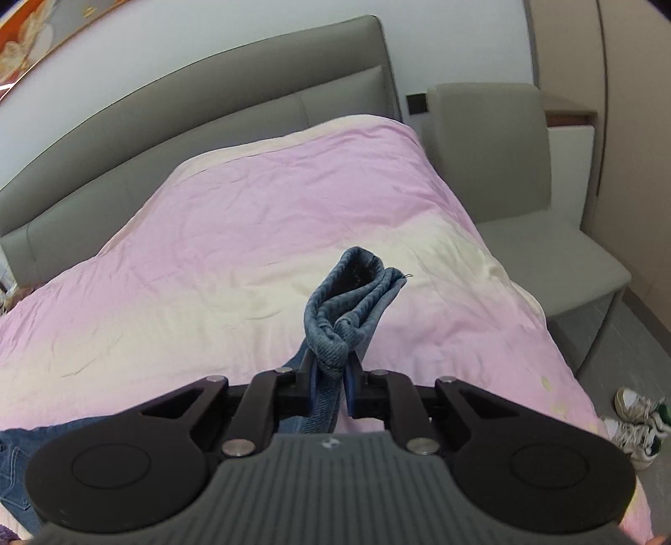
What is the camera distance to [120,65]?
0.750 m

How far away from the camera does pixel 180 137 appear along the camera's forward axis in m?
0.864

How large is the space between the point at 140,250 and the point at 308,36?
827mm

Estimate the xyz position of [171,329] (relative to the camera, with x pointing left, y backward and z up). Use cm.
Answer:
(28.8, -49.8, -8.4)

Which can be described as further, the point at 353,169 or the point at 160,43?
the point at 160,43

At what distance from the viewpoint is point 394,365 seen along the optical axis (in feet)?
1.196

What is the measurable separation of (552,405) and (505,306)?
7.29 inches

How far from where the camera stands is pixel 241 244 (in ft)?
2.011

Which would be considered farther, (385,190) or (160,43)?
(160,43)

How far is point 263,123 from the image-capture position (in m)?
0.869

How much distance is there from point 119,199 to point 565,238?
1427mm

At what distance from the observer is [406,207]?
58.1 centimetres

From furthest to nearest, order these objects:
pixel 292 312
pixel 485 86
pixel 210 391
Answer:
pixel 485 86
pixel 292 312
pixel 210 391

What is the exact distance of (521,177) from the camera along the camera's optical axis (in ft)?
2.524

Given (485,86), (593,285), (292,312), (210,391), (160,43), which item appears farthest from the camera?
(160,43)

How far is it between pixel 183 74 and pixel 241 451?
1.142m

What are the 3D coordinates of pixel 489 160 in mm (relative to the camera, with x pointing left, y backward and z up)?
(-438, -746, 341)

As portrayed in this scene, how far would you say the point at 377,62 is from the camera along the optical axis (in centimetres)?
83.8

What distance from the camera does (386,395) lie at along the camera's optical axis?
0.088m

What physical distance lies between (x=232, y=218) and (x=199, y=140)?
1.407ft

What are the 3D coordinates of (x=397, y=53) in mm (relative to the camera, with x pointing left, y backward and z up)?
(-248, -943, 881)

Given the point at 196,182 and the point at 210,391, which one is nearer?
the point at 210,391

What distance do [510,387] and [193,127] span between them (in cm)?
108.0
